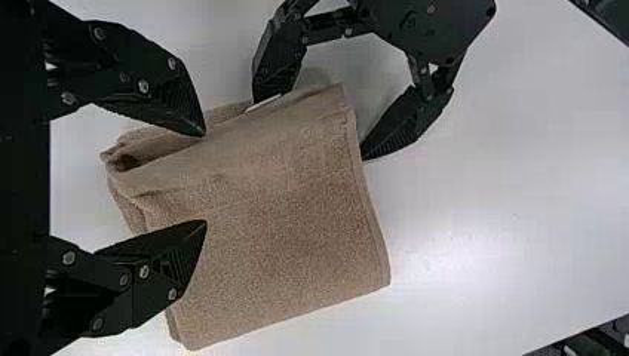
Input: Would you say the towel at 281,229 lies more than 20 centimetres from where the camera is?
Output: Yes
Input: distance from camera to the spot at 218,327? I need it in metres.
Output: 0.253 metres
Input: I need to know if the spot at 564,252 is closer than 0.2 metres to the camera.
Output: No
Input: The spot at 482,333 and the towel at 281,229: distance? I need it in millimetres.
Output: 311 millimetres
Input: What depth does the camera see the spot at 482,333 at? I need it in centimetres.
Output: 40.0 centimetres
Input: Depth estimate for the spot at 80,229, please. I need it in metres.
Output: 0.266 metres
